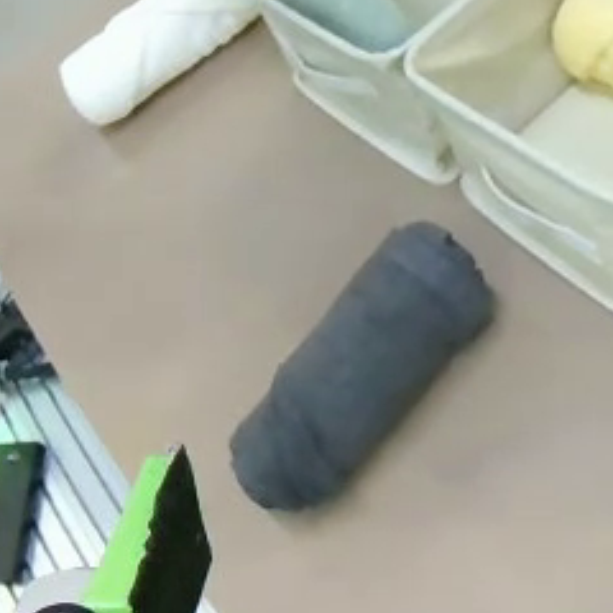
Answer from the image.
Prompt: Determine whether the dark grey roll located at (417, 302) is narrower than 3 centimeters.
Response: No.

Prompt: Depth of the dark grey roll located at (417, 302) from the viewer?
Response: 58.0 centimeters.

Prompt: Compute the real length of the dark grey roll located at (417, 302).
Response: 20.7 centimeters.

